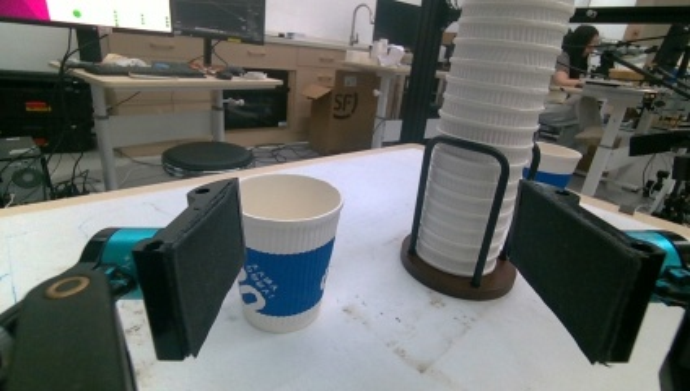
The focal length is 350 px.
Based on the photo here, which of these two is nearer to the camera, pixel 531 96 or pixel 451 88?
pixel 531 96

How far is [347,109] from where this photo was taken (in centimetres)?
273.4

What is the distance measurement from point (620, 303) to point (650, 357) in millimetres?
278

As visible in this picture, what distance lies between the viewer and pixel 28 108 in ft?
7.05

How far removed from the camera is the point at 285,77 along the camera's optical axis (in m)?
2.82

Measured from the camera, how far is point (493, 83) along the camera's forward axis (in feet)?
0.82

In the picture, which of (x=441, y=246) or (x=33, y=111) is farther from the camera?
(x=33, y=111)

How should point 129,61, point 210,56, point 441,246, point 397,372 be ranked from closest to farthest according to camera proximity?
point 397,372
point 441,246
point 129,61
point 210,56

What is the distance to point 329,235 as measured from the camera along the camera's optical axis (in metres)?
0.22

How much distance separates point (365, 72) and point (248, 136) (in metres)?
1.03

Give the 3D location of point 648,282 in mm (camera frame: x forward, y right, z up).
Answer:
(61, 53, -15)

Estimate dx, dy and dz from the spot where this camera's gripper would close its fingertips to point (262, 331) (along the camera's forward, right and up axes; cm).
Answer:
(12.8, -6.6, -8.6)

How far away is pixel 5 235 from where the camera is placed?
0.32m

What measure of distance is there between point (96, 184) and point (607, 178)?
3.58 metres

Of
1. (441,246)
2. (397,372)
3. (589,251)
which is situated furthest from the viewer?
(441,246)

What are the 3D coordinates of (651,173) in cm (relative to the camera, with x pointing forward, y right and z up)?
(286.6, 250.7, 17.8)

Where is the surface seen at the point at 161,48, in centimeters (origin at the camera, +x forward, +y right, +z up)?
(215.2, -112.4, 90.2)

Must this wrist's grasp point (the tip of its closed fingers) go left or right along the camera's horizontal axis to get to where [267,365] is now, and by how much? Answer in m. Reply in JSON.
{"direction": "left", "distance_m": 0.057}

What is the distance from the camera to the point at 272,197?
26.0 cm

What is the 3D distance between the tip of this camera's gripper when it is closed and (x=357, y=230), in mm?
280

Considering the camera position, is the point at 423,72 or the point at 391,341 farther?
the point at 423,72

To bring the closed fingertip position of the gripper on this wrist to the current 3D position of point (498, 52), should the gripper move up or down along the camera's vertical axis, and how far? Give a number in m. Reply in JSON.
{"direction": "up", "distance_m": 0.106}

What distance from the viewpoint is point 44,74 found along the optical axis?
6.944ft

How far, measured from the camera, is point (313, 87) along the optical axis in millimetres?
2823

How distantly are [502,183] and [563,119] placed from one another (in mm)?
3142

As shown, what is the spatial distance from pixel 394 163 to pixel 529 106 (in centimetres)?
38.9

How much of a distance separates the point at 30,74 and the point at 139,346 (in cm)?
267.7
